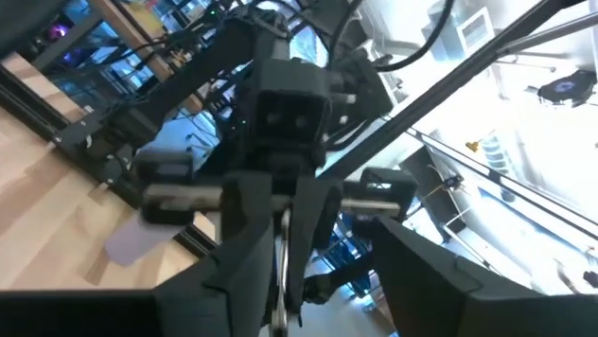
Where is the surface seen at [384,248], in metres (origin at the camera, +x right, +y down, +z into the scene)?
(0.026, 0.025, 0.094)

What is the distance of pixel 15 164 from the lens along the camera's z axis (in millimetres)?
457

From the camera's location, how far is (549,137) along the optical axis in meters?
2.93

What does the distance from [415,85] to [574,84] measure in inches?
85.01

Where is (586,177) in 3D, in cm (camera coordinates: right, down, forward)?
(265.9, 8.3, 278.7)

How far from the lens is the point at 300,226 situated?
6.71 inches

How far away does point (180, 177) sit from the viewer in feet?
0.66

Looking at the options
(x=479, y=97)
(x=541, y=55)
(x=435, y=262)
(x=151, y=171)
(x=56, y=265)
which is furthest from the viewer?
(x=479, y=97)

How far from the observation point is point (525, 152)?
129.92 inches

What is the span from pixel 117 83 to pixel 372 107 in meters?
3.09

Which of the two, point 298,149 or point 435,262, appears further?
point 298,149

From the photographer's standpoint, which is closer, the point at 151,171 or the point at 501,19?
the point at 151,171

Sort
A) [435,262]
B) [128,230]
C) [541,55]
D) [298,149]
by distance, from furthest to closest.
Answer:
[541,55] > [128,230] > [298,149] > [435,262]

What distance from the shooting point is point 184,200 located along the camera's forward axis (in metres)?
0.20

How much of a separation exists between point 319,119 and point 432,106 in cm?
57.7

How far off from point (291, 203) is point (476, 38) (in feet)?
10.68

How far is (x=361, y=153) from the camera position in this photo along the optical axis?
69.8 cm

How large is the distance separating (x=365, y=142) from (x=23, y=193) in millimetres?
612

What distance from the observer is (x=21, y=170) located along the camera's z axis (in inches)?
17.99

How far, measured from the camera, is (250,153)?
0.21 metres

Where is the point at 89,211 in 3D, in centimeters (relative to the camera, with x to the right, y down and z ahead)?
(-35.6, 7.3, 51.8)

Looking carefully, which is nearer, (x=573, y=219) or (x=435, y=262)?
(x=435, y=262)

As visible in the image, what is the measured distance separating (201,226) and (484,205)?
467.6 cm
